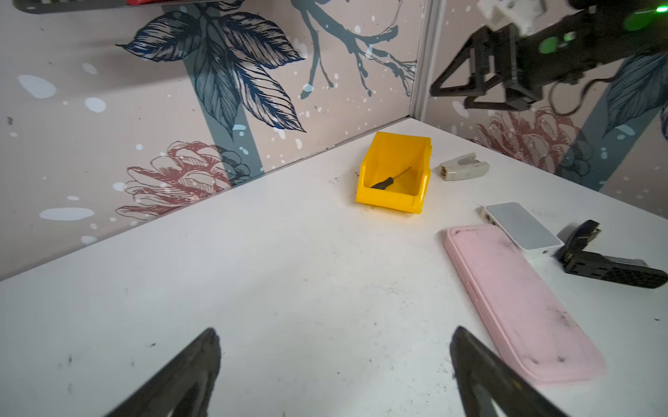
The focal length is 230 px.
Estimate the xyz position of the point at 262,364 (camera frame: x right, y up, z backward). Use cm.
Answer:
(-8.4, -18.0, -28.0)

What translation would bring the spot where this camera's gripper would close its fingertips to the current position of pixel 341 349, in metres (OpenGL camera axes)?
(0.012, -0.117, -0.193)

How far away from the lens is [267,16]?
47.3 centimetres

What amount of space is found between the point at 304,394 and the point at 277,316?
0.09 metres

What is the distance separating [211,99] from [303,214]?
0.29 m

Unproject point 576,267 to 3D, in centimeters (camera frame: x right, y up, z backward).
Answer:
(35.1, -8.7, -33.6)

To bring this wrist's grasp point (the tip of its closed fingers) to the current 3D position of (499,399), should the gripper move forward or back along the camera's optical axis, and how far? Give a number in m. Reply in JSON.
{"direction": "back", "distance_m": 0.028}

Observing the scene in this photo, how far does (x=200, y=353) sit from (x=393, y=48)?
787mm

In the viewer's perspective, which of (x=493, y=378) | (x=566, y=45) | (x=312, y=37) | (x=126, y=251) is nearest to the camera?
(x=493, y=378)

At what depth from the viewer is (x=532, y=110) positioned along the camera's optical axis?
57.3 cm

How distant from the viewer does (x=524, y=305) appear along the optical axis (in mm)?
286

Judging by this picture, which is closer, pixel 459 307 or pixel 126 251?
pixel 459 307

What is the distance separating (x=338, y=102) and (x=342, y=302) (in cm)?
51.4

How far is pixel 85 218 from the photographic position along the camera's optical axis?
17.59 inches

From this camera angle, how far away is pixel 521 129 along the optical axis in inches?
23.92

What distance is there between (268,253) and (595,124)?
71.6 centimetres

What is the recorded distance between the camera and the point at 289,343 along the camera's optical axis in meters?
0.29

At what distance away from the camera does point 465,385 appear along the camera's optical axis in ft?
0.27

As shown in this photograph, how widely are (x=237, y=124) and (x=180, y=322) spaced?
385 mm

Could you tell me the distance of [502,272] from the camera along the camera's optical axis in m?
0.32

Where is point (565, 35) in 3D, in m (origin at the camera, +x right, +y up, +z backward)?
(0.241, 0.162, -0.241)

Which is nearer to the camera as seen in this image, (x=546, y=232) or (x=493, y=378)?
(x=493, y=378)

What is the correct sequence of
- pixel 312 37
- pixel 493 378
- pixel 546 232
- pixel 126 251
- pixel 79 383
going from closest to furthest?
pixel 493 378, pixel 79 383, pixel 546 232, pixel 126 251, pixel 312 37

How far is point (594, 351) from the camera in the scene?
247mm

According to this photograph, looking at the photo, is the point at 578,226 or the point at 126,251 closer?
the point at 578,226

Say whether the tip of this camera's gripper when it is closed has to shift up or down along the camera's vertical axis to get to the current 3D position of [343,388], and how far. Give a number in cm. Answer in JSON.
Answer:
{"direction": "down", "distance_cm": 14.1}

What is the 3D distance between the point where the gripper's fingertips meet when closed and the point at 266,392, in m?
0.23
